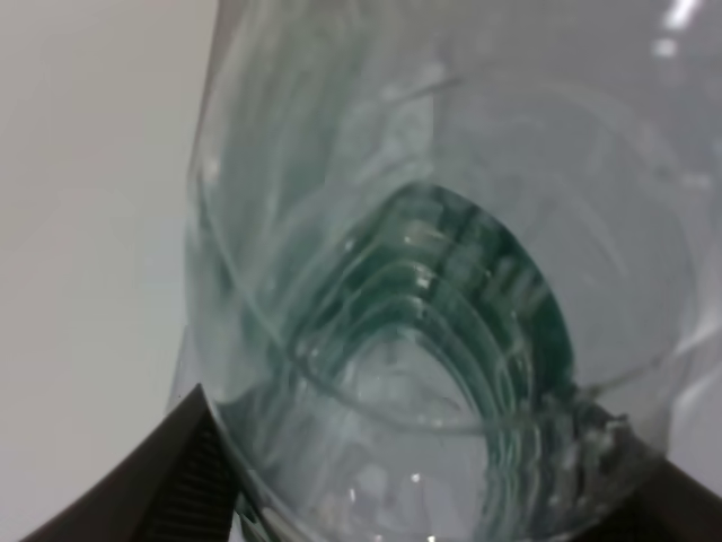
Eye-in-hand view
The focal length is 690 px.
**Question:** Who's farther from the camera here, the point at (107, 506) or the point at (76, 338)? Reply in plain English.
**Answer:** Of the pair the point at (107, 506) and the point at (76, 338), the one farther out is the point at (76, 338).

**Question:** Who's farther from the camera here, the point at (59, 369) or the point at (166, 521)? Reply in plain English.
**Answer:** Of the pair the point at (59, 369) and the point at (166, 521), the one farther out is the point at (59, 369).

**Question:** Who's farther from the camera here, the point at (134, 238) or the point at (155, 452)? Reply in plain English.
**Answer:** Of the pair the point at (134, 238) and the point at (155, 452), the one farther out is the point at (134, 238).

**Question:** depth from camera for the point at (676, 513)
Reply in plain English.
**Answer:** From where the picture was taken, the point at (676, 513) is about 9.6 centimeters away.

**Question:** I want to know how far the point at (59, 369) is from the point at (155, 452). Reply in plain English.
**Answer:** The real-world distance between the point at (59, 369) and the point at (155, 452) is approximately 15.7 centimeters.

